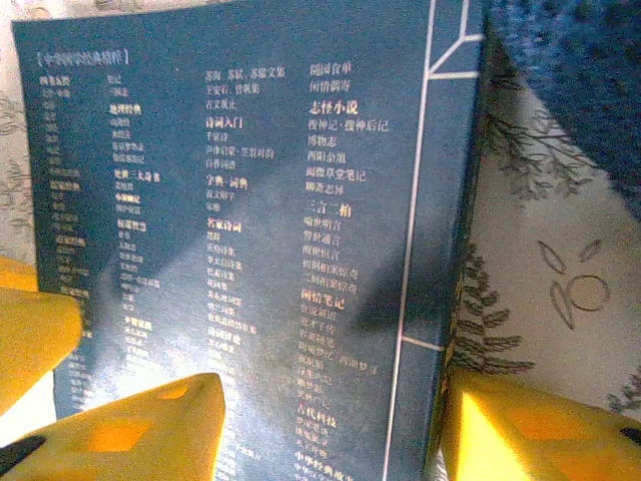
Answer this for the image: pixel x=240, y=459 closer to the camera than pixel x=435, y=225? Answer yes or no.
no
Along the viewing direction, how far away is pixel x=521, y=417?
7.1 cm
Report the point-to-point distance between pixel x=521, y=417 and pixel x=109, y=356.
11.6 cm
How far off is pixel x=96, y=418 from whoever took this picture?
6.9 cm
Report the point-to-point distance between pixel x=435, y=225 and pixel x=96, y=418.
7.0 cm
